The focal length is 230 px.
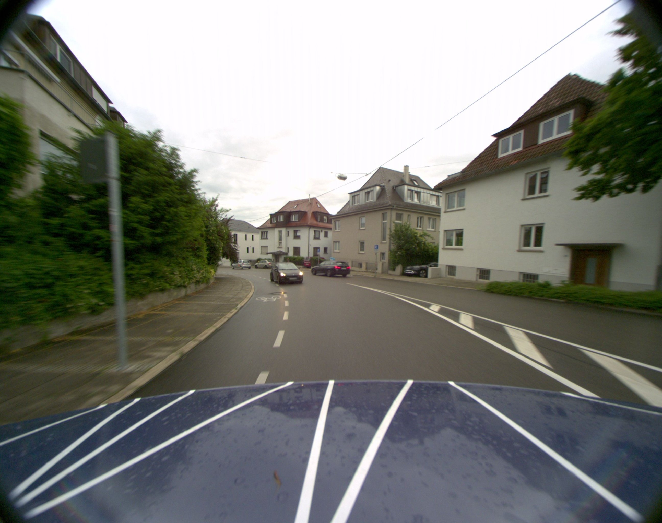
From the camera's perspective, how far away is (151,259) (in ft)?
21.9

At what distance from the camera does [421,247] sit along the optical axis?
2182cm

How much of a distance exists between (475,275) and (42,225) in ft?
66.2

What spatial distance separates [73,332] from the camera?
460 cm

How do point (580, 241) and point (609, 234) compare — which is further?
point (580, 241)

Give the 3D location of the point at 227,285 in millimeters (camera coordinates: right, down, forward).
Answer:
(-6816, 1365, 15120)

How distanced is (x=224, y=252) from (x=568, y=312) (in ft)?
60.8

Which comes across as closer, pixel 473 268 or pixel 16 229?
pixel 16 229

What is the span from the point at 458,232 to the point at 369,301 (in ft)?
41.8

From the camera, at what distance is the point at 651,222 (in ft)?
30.9

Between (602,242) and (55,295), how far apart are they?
61.0 ft

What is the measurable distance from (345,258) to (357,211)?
675cm

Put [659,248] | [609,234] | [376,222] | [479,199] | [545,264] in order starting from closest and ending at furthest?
1. [659,248]
2. [609,234]
3. [545,264]
4. [479,199]
5. [376,222]

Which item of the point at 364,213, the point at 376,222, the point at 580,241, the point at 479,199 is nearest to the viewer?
the point at 580,241

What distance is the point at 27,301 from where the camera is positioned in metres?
3.76

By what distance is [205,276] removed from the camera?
37.3ft

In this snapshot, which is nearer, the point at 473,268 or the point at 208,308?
the point at 208,308

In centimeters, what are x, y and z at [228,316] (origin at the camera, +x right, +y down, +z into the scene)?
(-312, 157, 703)

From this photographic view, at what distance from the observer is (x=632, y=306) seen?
289 inches

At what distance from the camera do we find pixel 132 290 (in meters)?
6.12

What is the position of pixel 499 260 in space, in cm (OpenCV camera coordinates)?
(1082, -22, 1501)

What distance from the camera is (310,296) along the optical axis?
10606 mm

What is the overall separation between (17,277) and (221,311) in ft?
14.6
